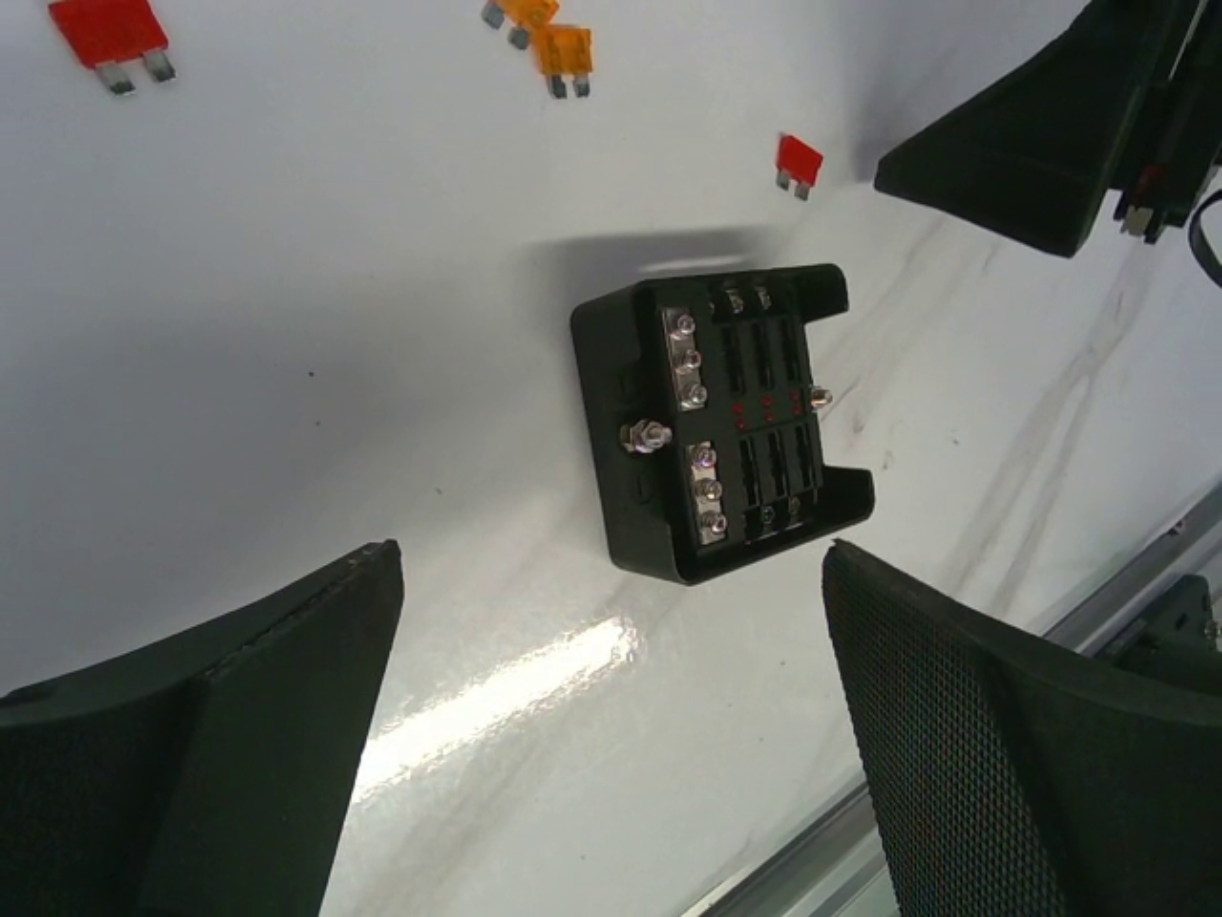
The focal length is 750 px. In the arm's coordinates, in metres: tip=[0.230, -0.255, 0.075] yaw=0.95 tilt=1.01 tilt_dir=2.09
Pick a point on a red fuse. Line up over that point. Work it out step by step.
Red fuse: pixel (799, 163)
Going straight down, the gripper lands at: (451, 527)
Error right in the picture ≈ 0.133 m
Error up in the picture ≈ 0.129 m
Picture right, in the arm's axes = (cos(yaw), sin(yaw)) = (cos(0.95), sin(0.95)) = (0.582, 0.813)
Picture up, in the arm's axes = (-sin(yaw), cos(yaw)) = (-0.813, 0.582)
Move = error right × picture right + error up × picture up = 0.133 × (0.582, 0.813) + 0.129 × (-0.813, 0.582) = (-0.027, 0.183) m
Target = tip + move = (0.230, -0.255) + (-0.027, 0.183) = (0.203, -0.072) m
Distance to move = √((-0.027)² + 0.183²) = 0.185 m
Lined up before the move (within 0.02 m)? 0.185 ≥ 0.02, so no
